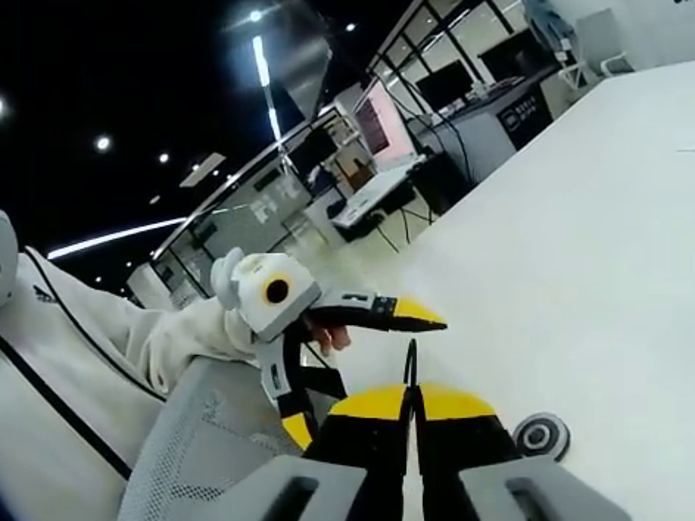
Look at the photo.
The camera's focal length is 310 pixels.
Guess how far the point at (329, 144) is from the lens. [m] Its depth is about 3.745 m.
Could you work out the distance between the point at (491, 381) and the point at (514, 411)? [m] Somewhere around 0.044 m.
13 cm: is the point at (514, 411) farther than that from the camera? Yes
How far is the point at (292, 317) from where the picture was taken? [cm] Roughly 28.6 cm.
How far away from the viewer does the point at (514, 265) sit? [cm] That's 35.5 cm.
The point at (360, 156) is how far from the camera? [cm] The camera is 424.0 cm from the point at (360, 156).
